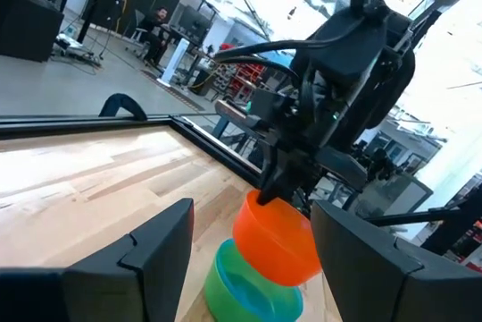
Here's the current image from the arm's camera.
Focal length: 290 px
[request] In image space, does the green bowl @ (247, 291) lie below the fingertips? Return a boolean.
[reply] true
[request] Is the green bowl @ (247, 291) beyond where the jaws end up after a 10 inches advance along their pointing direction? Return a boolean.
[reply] false
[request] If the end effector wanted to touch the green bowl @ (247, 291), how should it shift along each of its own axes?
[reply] right by 0.3 inches, down by 7.4 inches, forward by 6.2 inches
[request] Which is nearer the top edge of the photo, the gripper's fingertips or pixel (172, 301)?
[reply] the gripper's fingertips
